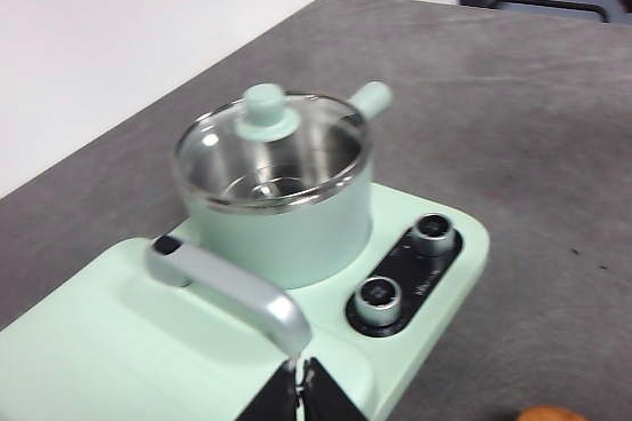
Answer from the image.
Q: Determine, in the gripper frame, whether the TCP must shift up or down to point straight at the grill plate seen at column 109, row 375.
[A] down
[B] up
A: A
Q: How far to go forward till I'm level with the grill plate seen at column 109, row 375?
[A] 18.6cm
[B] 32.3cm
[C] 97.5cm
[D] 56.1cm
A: A
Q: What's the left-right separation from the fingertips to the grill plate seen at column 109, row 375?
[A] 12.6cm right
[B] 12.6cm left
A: B
